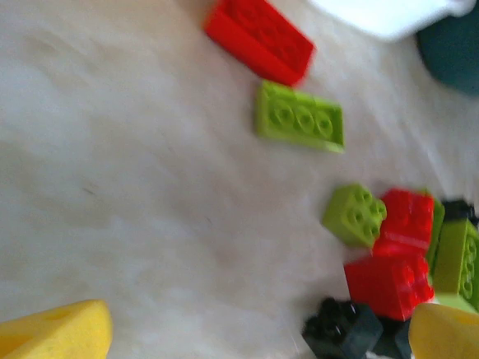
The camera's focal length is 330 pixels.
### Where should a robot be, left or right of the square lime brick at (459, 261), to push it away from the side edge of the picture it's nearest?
right

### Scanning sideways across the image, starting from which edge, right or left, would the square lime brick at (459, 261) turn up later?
left

